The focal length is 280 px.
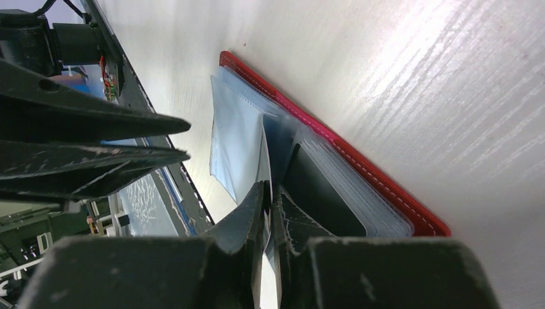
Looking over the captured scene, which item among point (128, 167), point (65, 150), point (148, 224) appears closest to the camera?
point (65, 150)

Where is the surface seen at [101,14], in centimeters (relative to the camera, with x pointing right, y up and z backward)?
(-27.9, 23.2, -45.3)

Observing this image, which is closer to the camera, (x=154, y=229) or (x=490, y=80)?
(x=490, y=80)

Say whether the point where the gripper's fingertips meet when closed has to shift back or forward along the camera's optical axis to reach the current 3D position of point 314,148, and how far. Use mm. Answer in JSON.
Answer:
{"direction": "back", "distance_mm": 22}

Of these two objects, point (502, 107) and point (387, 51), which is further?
point (387, 51)

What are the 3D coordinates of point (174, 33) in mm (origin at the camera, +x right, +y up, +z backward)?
(-84, 107, -241)

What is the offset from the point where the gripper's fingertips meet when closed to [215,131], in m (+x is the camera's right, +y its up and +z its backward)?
(-0.039, 0.035, -0.053)

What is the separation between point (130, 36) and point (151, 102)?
91 millimetres

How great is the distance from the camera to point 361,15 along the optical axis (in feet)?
0.34

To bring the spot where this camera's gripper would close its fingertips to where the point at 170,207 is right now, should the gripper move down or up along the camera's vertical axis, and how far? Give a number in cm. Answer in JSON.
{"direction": "down", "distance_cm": 5.3}

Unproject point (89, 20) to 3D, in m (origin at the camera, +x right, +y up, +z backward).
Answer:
(-0.318, 0.235, -0.481)

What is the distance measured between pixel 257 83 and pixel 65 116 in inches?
4.64

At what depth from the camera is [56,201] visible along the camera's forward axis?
0.591 feet

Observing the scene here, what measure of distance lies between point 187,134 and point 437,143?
0.743 feet

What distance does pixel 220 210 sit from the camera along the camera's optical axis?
25.4 centimetres

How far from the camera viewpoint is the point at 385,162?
0.11m

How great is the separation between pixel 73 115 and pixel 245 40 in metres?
0.11

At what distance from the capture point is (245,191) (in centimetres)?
18.7

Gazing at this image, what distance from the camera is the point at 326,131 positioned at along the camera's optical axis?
5.07 inches

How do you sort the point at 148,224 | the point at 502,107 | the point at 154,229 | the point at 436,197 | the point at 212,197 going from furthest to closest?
the point at 148,224
the point at 154,229
the point at 212,197
the point at 436,197
the point at 502,107

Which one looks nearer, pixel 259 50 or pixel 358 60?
pixel 358 60

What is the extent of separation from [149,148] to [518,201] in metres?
0.17

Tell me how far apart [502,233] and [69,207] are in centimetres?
23.5

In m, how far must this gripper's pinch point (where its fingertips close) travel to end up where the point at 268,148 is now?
0.02

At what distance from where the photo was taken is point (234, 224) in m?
0.09

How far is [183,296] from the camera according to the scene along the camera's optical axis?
1.18 inches

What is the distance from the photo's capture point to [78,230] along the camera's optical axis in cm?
439.8
